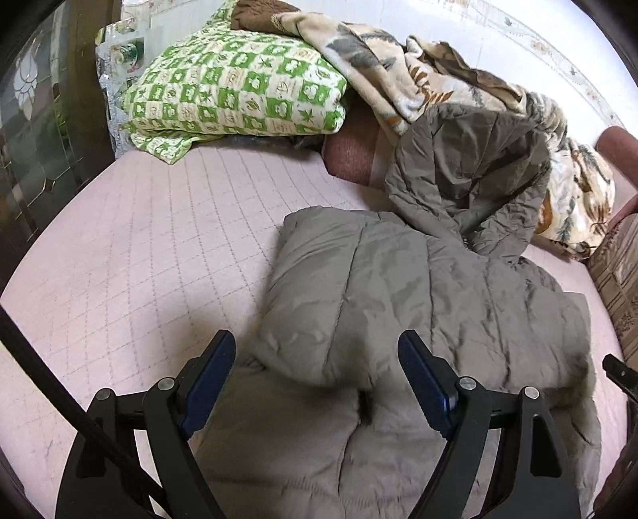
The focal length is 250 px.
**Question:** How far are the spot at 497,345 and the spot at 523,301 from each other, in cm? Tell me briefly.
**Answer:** The real-world distance between the spot at 497,345 and the spot at 523,301 is approximately 8.3 centimeters.

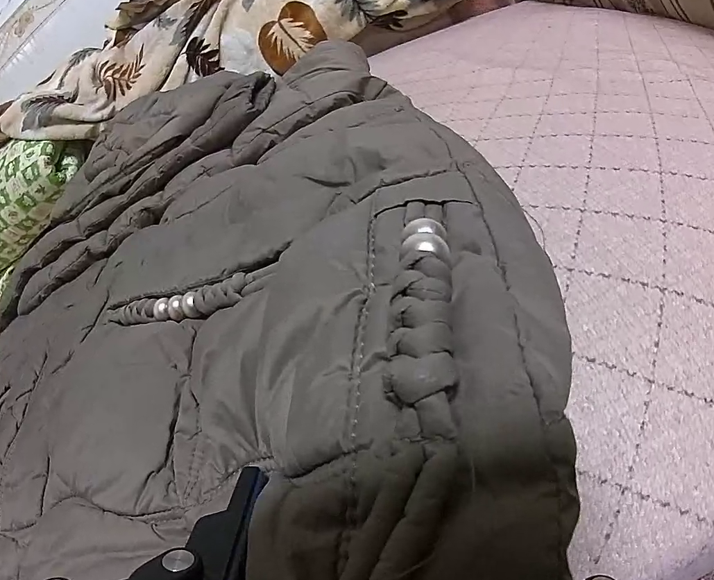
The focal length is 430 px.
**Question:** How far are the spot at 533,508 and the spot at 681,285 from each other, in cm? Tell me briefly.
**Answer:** The real-world distance between the spot at 533,508 and the spot at 681,285 is approximately 10.2 centimeters.

